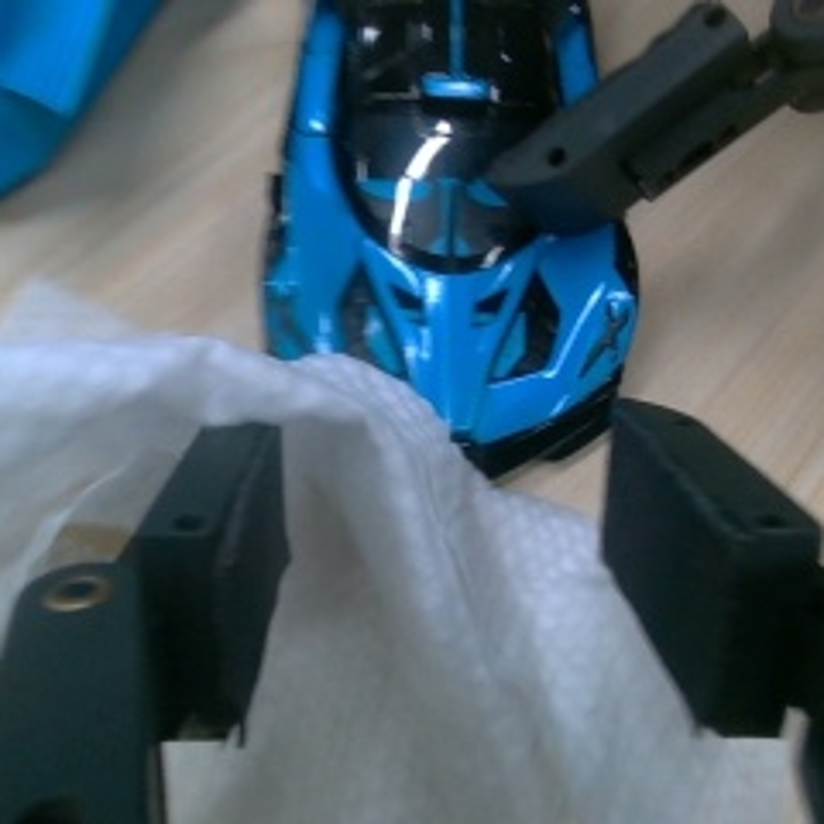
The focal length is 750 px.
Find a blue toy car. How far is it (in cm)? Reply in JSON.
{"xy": [420, 283], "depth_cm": 13.1}
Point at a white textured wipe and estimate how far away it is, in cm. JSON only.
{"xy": [468, 702], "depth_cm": 8.5}
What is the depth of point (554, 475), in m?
0.14
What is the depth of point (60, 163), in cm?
16.6
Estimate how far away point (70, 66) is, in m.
0.13
